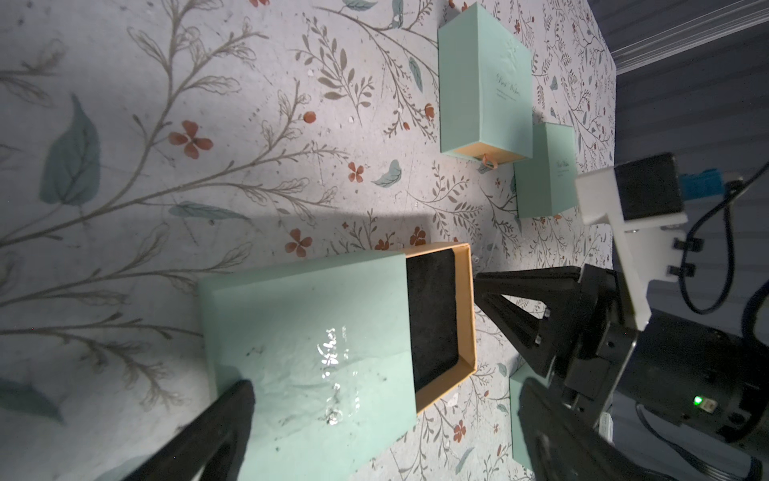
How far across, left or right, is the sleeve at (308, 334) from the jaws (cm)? 2.8 cm to the left
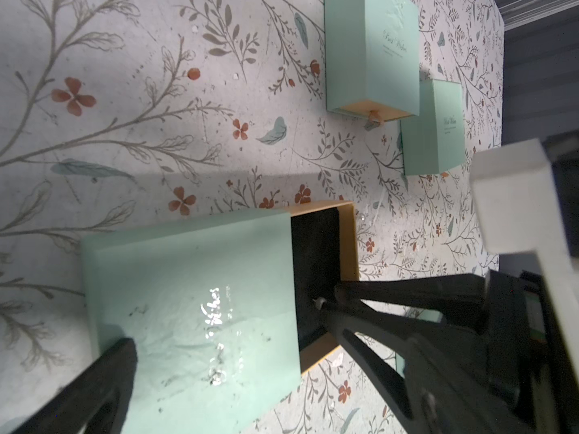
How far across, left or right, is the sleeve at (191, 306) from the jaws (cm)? 3.0 cm to the left
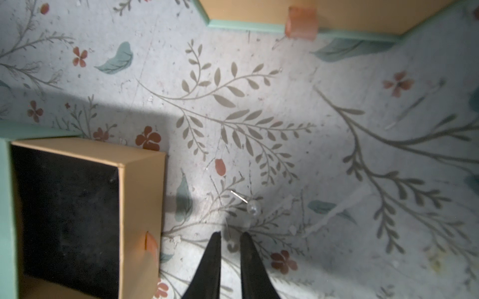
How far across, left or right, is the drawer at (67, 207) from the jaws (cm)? 9.7 cm to the left
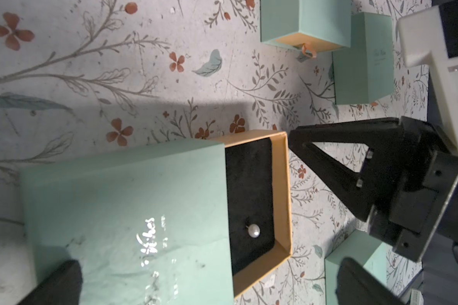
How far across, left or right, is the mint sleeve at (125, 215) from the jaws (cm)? 3.2 cm to the left
